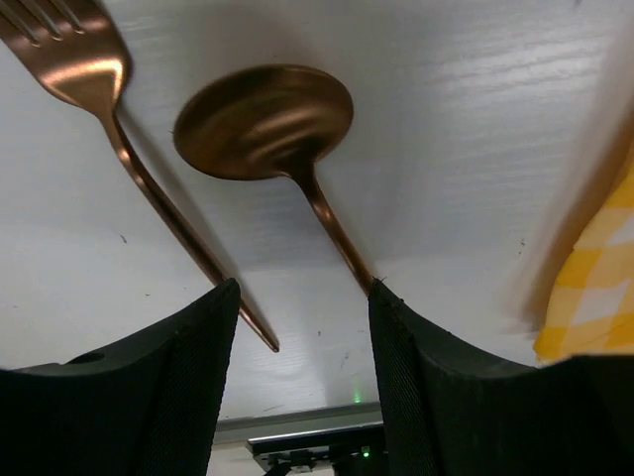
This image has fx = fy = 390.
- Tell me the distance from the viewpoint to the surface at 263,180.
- ~135mm
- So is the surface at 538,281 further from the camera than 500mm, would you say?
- No
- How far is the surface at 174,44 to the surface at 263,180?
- ~50mm
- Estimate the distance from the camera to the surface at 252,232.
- ~154mm
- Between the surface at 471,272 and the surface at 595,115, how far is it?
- ~84mm
